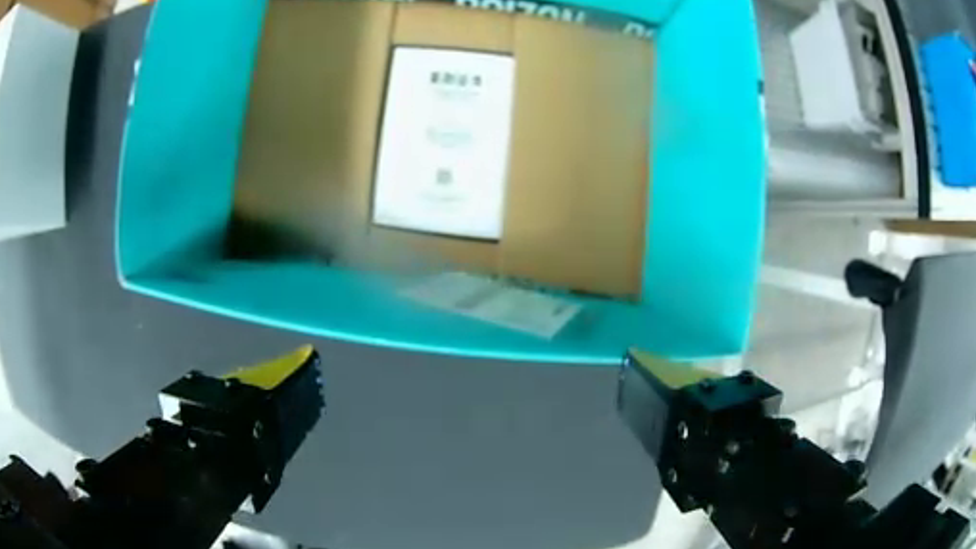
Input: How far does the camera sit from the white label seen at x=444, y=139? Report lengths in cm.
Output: Roughly 34.3 centimetres.
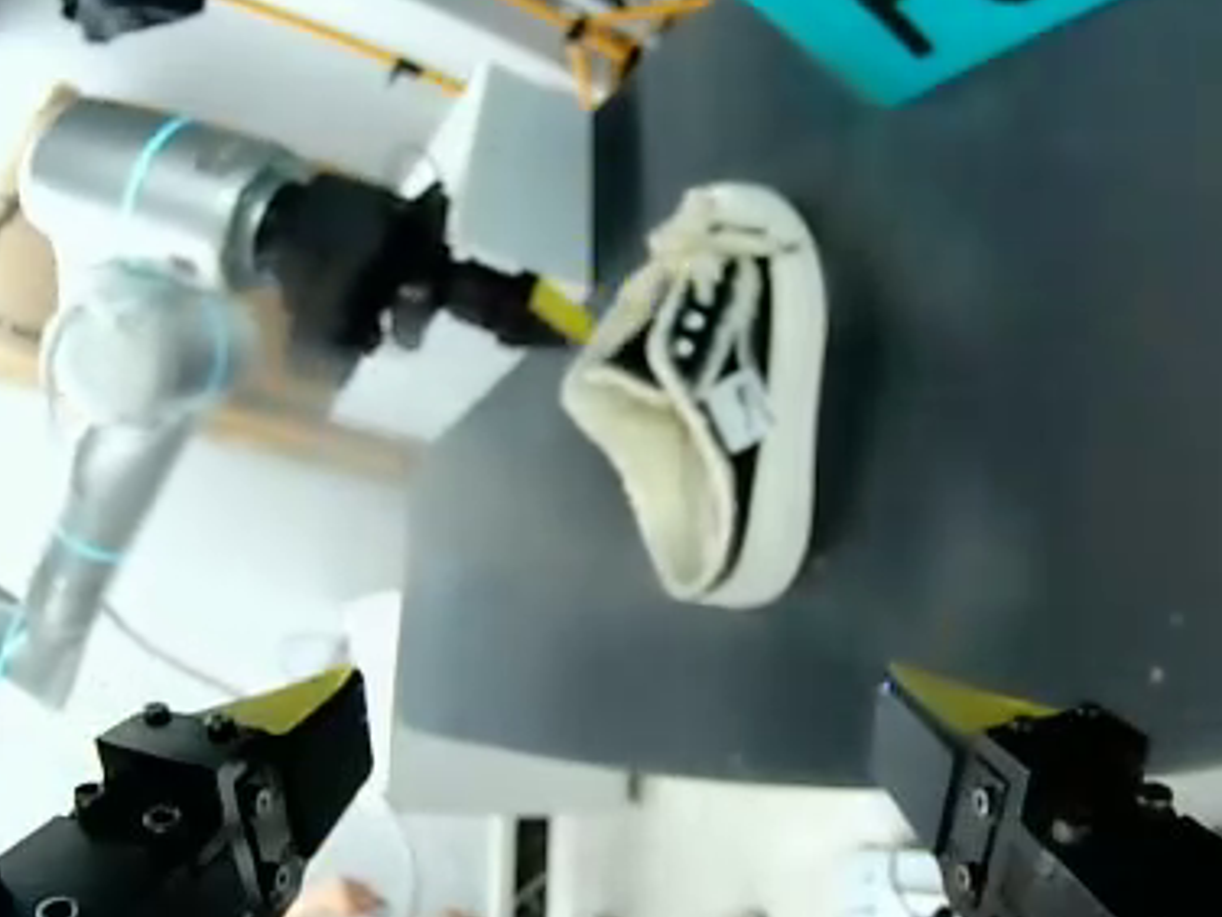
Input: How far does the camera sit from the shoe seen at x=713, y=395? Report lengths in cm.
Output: Roughly 33.5 centimetres.
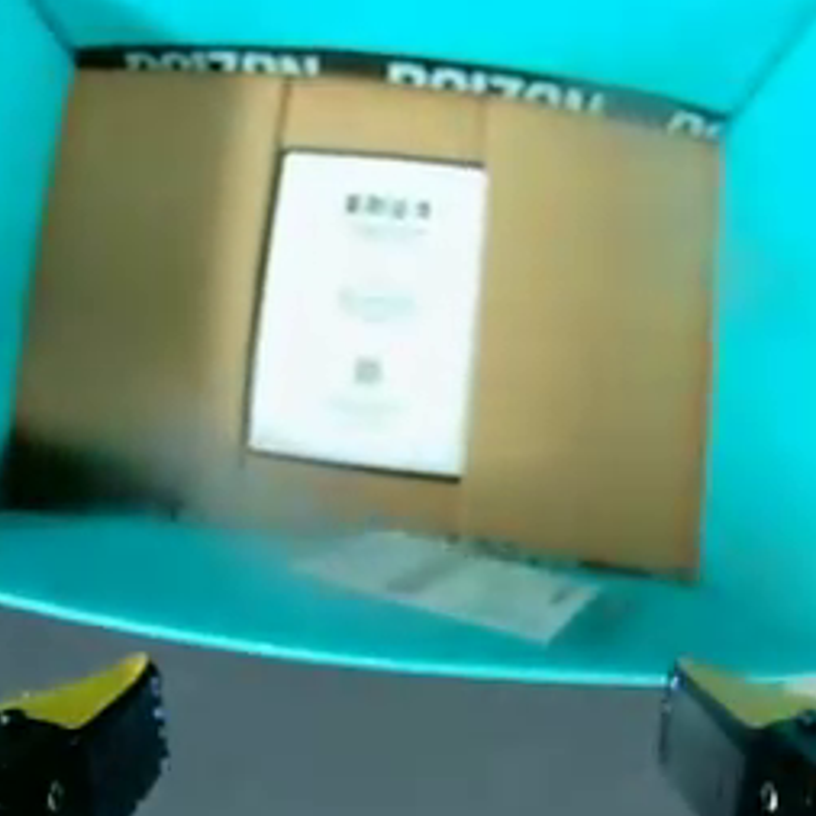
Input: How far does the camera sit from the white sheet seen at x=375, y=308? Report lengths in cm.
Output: Roughly 34.3 centimetres.
